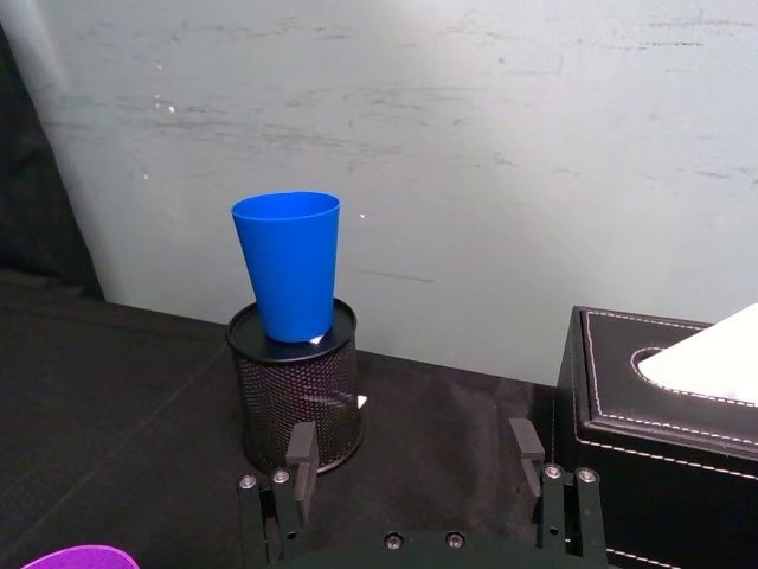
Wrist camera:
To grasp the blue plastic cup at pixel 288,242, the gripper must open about 0.050 m.
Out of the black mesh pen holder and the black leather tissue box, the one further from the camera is the black mesh pen holder.
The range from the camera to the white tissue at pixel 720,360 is 0.246 m.
